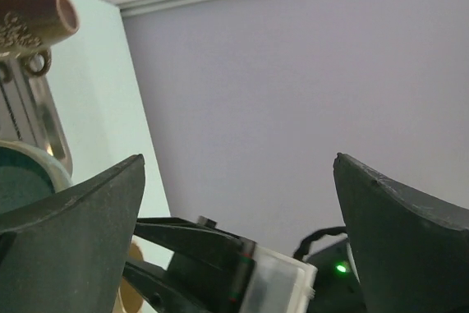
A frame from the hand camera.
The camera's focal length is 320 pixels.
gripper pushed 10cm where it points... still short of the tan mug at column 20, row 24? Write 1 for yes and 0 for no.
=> 1
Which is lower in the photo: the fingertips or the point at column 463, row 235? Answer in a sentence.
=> The point at column 463, row 235 is lower in the photo.
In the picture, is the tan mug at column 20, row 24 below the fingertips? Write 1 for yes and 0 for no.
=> 0.
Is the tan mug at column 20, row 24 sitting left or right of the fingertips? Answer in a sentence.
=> Measured against the claw, the tan mug at column 20, row 24 lies left.
